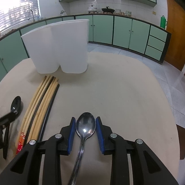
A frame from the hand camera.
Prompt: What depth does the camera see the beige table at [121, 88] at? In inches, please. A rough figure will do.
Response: It's 7in away.

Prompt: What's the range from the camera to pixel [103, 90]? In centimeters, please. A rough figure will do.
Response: 17cm, roughly.

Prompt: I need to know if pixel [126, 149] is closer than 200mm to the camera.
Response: Yes.

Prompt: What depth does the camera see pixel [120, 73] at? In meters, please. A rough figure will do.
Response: Its depth is about 0.21m.

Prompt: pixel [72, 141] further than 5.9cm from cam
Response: Yes.

